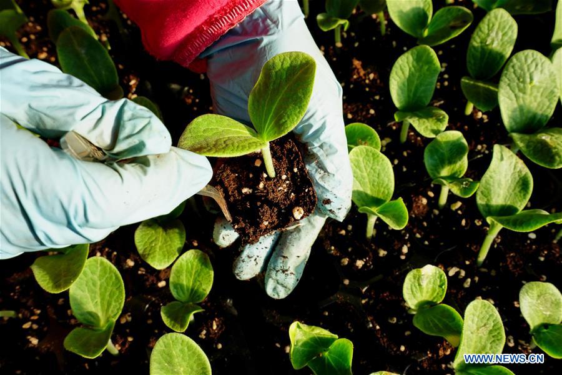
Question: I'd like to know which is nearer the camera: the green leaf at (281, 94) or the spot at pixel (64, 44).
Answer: The green leaf at (281, 94).

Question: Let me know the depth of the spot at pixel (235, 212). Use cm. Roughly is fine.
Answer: 42 cm.

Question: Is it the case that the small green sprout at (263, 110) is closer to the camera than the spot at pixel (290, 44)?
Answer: Yes.

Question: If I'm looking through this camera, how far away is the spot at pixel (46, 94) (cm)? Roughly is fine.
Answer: 36 cm.

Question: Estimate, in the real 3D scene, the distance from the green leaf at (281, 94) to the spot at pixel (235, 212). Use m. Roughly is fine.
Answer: 0.11 m.

